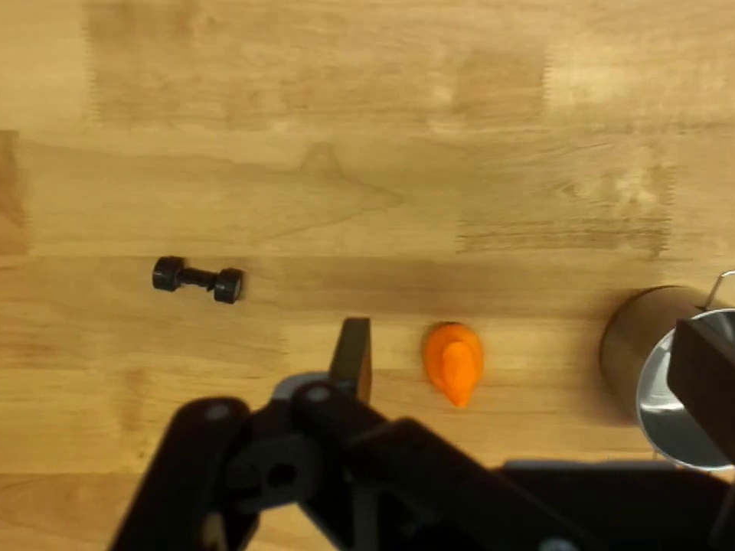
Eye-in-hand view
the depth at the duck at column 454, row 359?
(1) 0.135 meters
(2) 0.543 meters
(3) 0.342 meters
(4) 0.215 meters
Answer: 3
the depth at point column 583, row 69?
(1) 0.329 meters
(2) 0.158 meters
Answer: 1
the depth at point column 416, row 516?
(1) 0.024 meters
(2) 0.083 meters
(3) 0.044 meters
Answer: 2
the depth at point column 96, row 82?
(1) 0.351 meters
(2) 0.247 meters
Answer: 1
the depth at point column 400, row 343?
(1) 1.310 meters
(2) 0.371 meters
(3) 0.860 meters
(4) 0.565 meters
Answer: 2
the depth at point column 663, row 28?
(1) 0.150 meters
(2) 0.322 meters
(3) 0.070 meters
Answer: 2
